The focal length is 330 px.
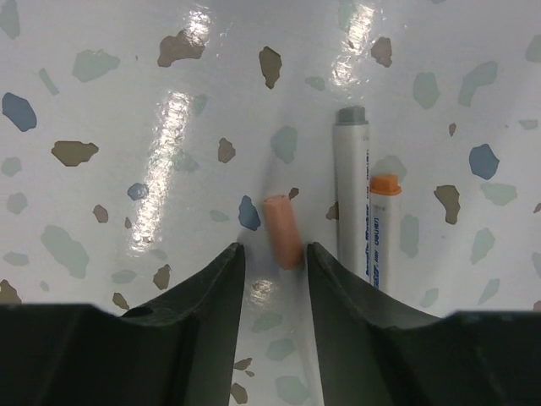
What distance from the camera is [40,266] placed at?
0.155 m

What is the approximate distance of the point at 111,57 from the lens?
0.430 feet

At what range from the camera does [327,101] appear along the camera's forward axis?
0.136 meters

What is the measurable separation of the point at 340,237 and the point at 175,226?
0.244 feet

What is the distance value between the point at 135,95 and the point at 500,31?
0.483 feet

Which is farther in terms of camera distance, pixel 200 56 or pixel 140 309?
pixel 200 56

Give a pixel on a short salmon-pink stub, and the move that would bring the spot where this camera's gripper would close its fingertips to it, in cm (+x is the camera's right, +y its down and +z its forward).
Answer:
[283, 228], offset (0.4, -0.9, -0.5)

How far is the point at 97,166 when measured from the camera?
0.142 metres

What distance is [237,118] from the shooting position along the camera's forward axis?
137 mm

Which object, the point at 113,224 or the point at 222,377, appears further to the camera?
the point at 113,224

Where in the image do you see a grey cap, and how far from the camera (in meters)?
(351, 116), 0.137 meters

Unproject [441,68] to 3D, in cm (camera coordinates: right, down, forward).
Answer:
(6.6, -5.6, 13.2)

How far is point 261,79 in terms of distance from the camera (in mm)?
133

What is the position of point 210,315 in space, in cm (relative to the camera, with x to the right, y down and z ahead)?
(-1.6, 2.6, 8.2)

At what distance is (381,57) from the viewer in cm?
13.1

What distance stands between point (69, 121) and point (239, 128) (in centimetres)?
7.1

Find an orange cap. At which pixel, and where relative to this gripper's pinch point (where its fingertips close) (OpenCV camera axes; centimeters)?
(385,184), offset (4.7, -2.8, -0.9)

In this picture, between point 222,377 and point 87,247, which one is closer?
point 222,377

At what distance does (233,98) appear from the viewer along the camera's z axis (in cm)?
13.5

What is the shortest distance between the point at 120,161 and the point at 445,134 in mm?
138
